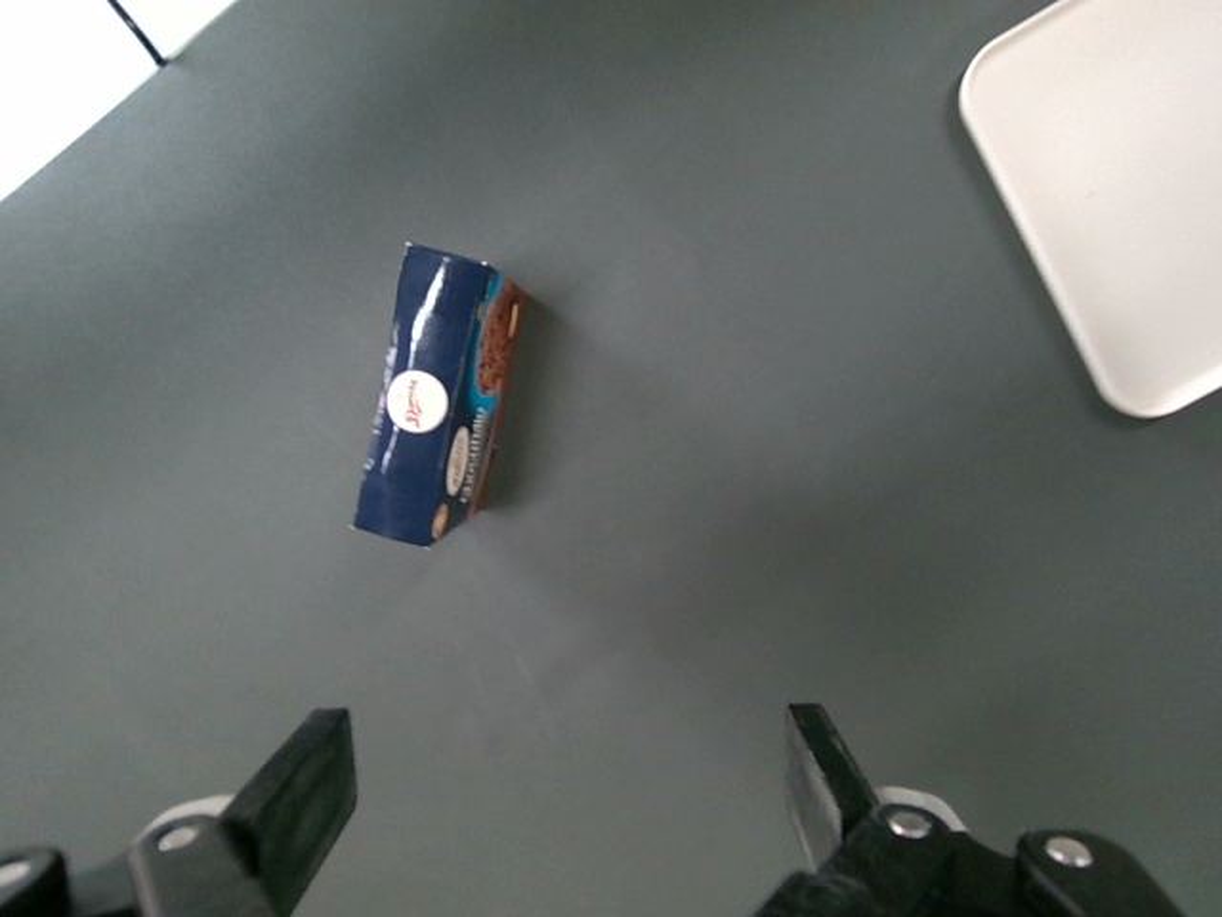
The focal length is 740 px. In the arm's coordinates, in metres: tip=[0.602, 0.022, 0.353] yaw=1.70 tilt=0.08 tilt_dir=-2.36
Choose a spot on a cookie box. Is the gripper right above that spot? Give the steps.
Cookie box: pixel (442, 421)
Spot straight below the gripper: (622, 493)
Gap right in the picture: about -0.090 m
Gap up in the picture: about 0.055 m
Picture right, in the arm's axes = (cos(yaw), sin(yaw)) = (cos(1.70), sin(1.70)) = (-0.129, 0.992)
Picture up, in the arm's axes = (-sin(yaw), cos(yaw)) = (-0.992, -0.129)
Move = gap right * picture right + gap up * picture up = -0.090 * (-0.129, 0.992) + 0.055 * (-0.992, -0.129) = (-0.043, -0.096) m
Goal = tip + move = (0.602, 0.022) + (-0.043, -0.096) = (0.559, -0.074) m
Length of the move = sqrt((-0.043)^2 + (-0.096)^2) = 0.105 m
Lined up (within 0.02 m)? 0.105 >= 0.02, so no
